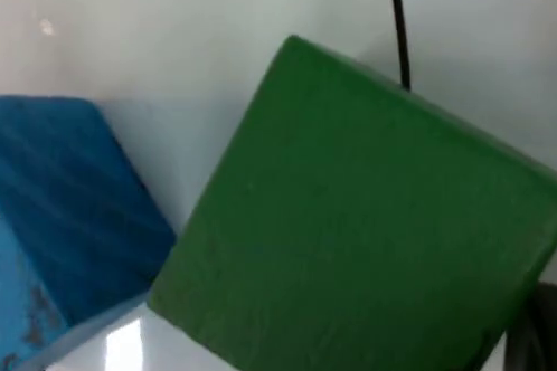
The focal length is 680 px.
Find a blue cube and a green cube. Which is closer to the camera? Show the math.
Blue cube: at (36, 218), depth ≈ 12.7 cm
Green cube: at (360, 230), depth ≈ 9.5 cm
Compare the depths: 9.5 < 12.7
Answer: green cube
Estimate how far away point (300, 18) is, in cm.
16.0
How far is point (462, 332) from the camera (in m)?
0.092
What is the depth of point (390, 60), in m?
0.154
